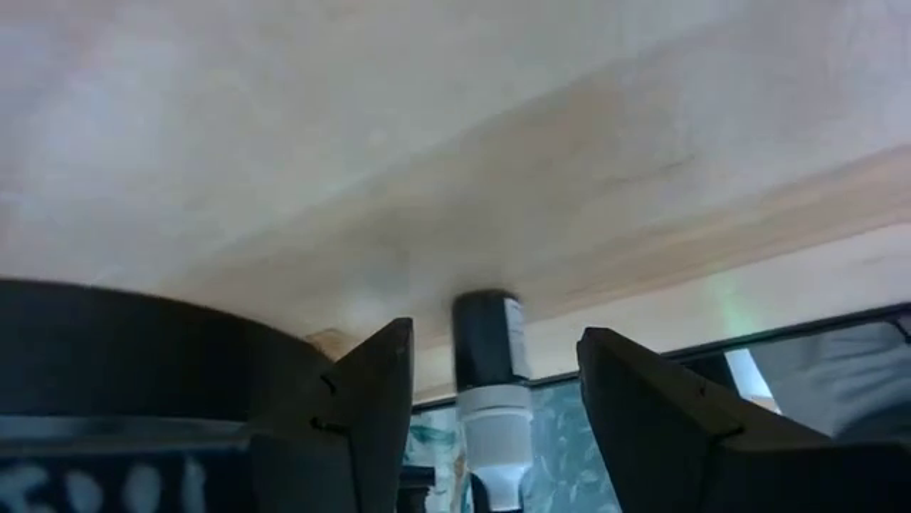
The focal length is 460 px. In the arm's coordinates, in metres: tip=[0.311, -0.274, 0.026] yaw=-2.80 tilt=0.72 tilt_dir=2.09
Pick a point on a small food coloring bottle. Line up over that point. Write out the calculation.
Small food coloring bottle: at (487, 356)
Spot straight below the gripper: (502, 341)
Gap right in the image ≈ -0.006 m
Gap up in the image ≈ 0.008 m (measured parallel to the ground, though from here the point appears below the landing spot)
Image right, in the arm's axes = (cos(yaw), sin(yaw)) = (cos(-2.80), sin(-2.80)) = (-0.942, -0.335)
Image up, in the arm's axes = (-sin(yaw), cos(yaw)) = (0.335, -0.942)
Move = gap right * image right + gap up * image up = -0.006 * (-0.942, -0.335) + 0.008 * (0.335, -0.942) = (0.008, -0.006) m
Target = tip + move = (0.311, -0.274) + (0.008, -0.006) = (0.319, -0.280) m
Distance to move = sqrt(0.008^2 + (-0.006)^2) = 0.010 m
Lined up before moving (within 0.02 m)? 0.010 < 0.02, so yes
